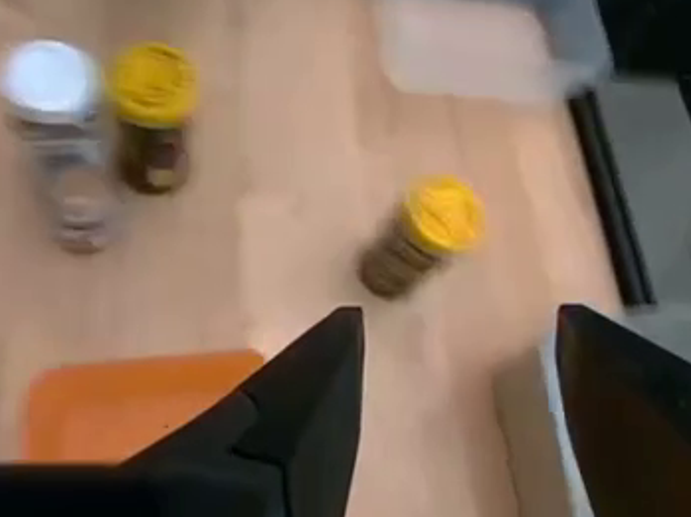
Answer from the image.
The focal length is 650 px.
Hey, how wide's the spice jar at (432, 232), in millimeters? 41
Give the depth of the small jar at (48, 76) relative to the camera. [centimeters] 33.1
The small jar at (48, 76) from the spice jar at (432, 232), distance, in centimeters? 22.0
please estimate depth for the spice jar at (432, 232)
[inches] 14.5
